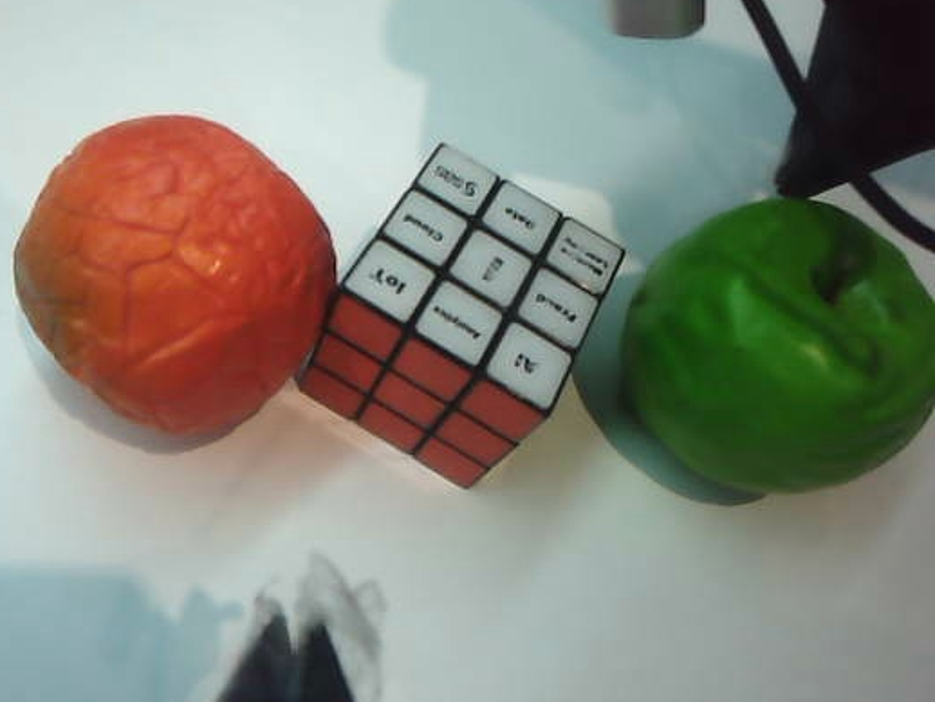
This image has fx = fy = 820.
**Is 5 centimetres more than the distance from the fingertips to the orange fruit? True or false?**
false

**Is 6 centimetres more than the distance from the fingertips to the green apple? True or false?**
false

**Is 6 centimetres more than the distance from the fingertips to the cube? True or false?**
false

